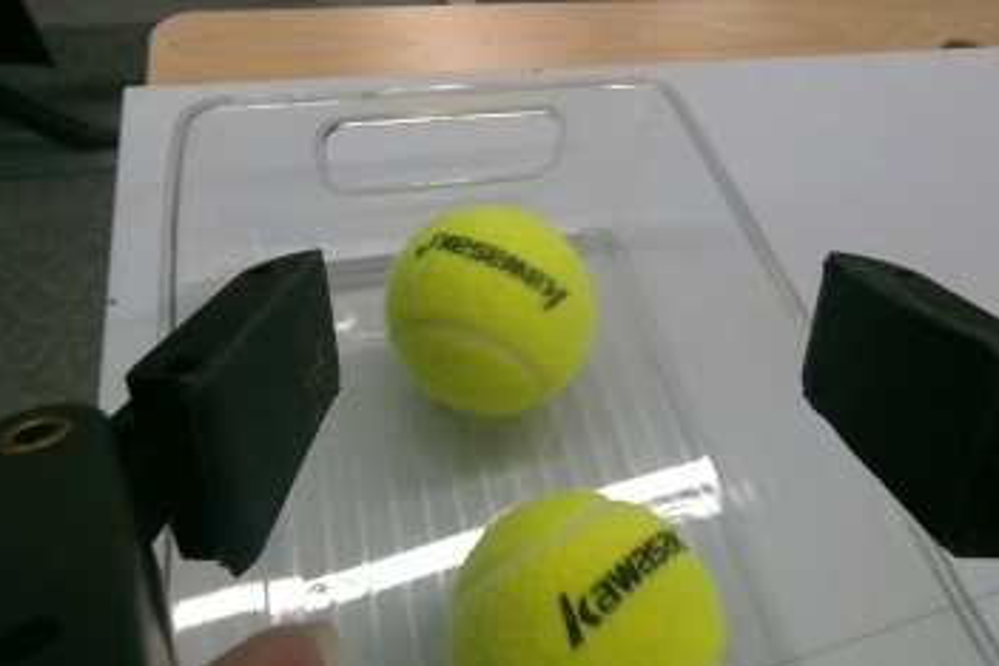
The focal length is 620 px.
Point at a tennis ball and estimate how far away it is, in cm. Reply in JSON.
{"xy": [488, 291], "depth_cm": 16.7}
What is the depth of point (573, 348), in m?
0.181
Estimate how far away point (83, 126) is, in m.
1.110
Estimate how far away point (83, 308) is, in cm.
96.6
